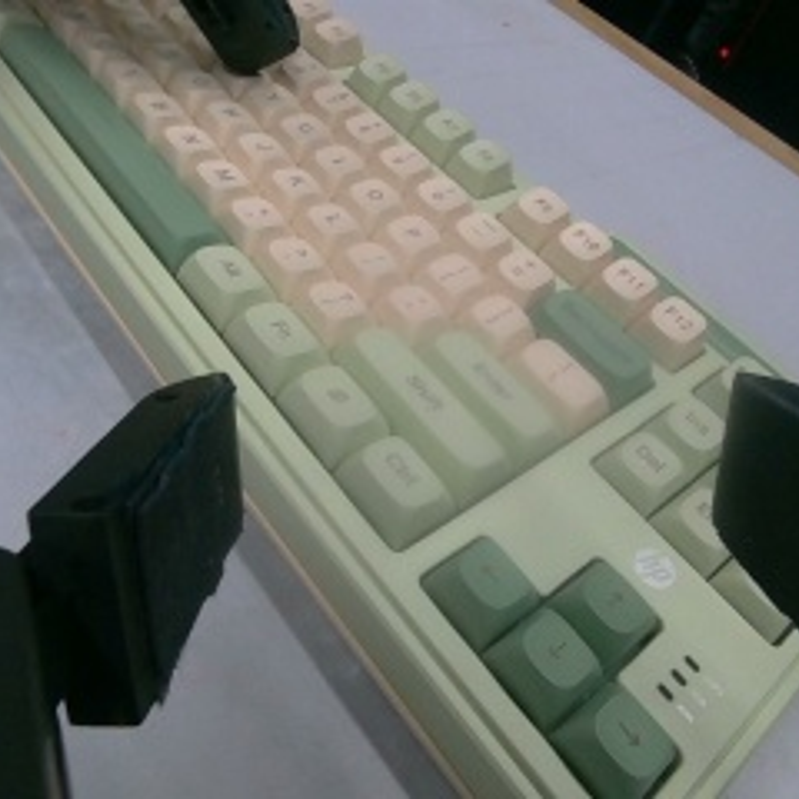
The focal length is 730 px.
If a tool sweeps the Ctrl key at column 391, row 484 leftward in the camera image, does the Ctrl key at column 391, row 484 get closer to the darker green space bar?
yes
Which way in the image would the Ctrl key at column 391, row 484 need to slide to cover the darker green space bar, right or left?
left
